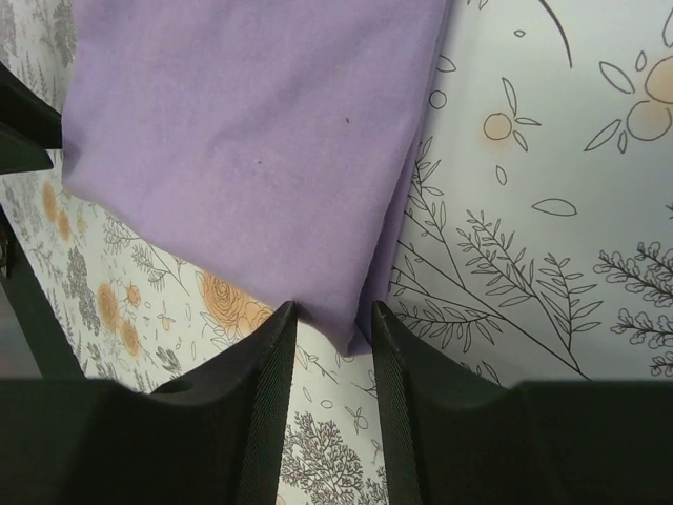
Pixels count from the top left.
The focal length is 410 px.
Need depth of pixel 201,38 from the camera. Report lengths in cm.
Its depth is about 18.9 cm.
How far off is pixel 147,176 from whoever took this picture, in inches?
That's 8.6 in.
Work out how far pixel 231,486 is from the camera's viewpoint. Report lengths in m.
The depth is 0.065 m.
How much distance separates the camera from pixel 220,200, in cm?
18.5 cm from the camera.
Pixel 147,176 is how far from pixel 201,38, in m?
0.076 m
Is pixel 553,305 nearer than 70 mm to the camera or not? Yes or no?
No
